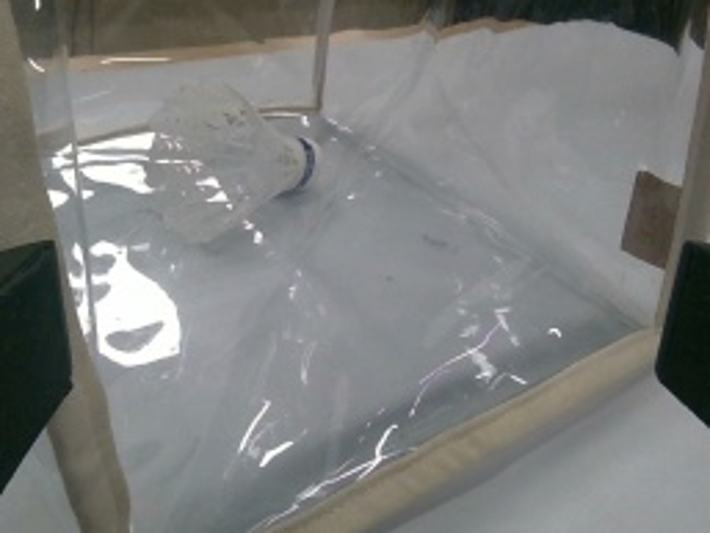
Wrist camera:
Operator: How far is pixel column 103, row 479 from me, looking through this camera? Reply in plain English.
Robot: 96 mm from the camera.
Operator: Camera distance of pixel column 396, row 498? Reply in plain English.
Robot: The depth is 151 mm.
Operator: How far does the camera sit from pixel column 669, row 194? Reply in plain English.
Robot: About 208 mm.
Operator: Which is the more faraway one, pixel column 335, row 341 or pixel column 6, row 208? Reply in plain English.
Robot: Pixel column 335, row 341 is deeper.
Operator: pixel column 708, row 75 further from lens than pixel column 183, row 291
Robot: No.
